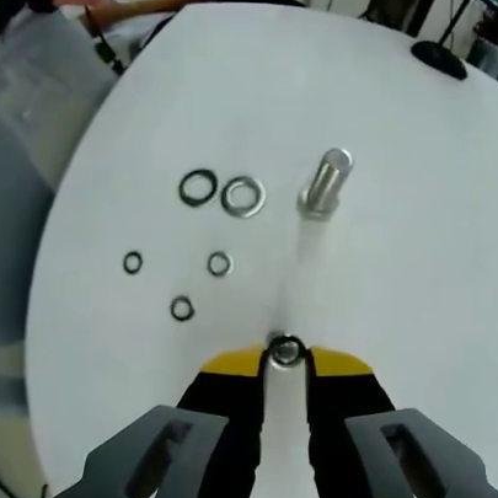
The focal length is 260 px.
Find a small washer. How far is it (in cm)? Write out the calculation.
Position in the image: (208, 173)
Edges: (179, 196), (216, 178)
Span in the image = sqrt((216 - 179)^2 + (196 - 178)^2) = 41 px
Actual span ≈ 3.4 cm
Distance from the camera = focal length * actual span / span in the image = 260 * 3.4 / 41 = 21.6 cm
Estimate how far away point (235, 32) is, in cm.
29.1
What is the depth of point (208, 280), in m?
0.184
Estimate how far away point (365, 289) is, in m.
0.190
